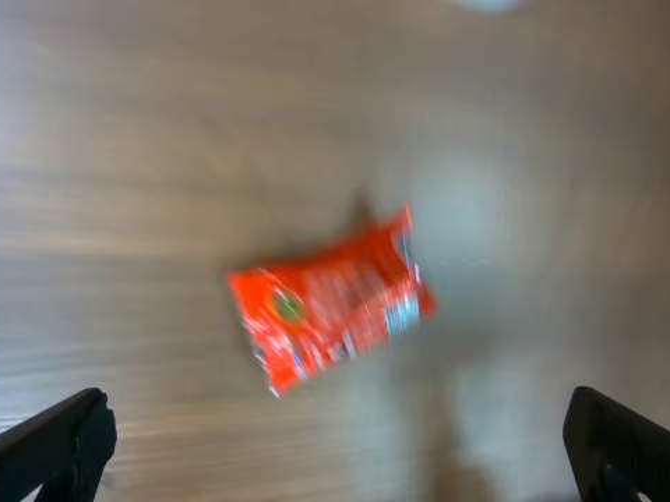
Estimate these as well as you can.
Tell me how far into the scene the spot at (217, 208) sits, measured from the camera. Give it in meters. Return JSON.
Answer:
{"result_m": 0.33}
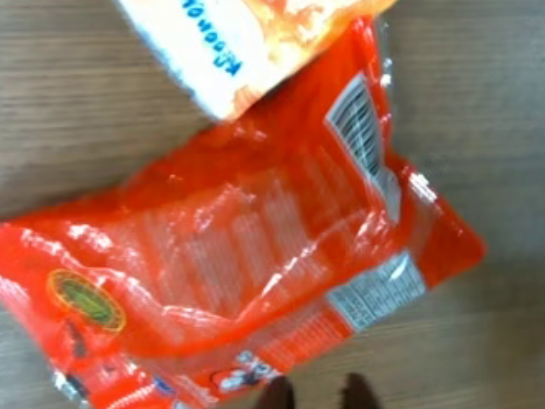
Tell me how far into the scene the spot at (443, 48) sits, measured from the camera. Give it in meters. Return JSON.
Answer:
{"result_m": 0.19}
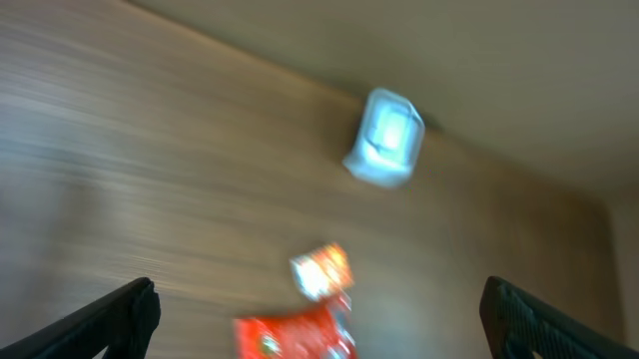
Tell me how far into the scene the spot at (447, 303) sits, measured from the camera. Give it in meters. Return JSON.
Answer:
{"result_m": 0.57}
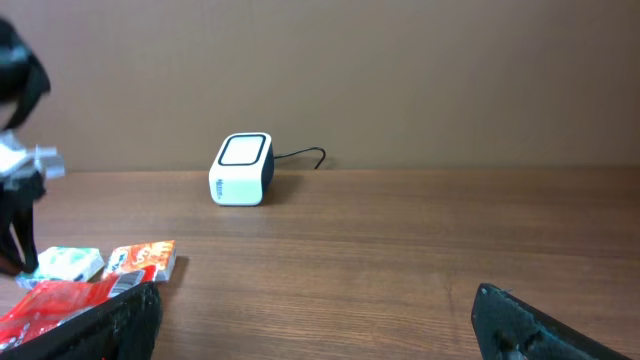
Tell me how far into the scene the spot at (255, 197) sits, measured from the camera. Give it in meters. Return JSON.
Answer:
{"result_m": 0.52}
